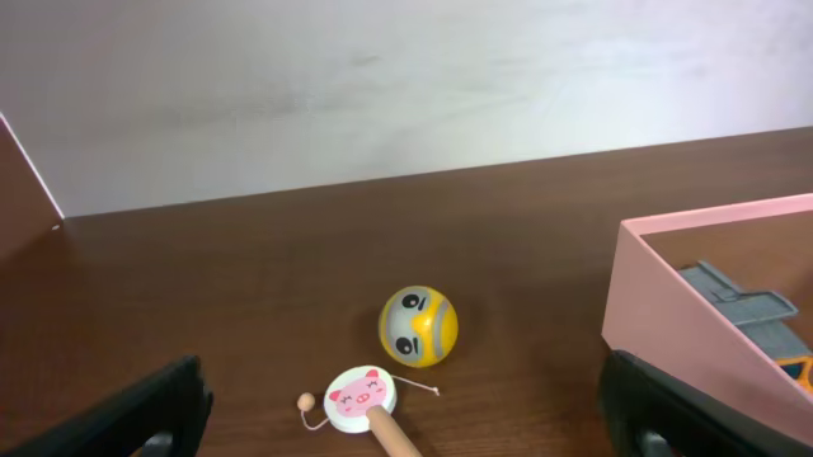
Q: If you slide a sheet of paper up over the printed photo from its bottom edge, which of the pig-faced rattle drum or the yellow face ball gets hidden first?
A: the pig-faced rattle drum
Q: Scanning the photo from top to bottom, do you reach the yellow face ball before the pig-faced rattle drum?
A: yes
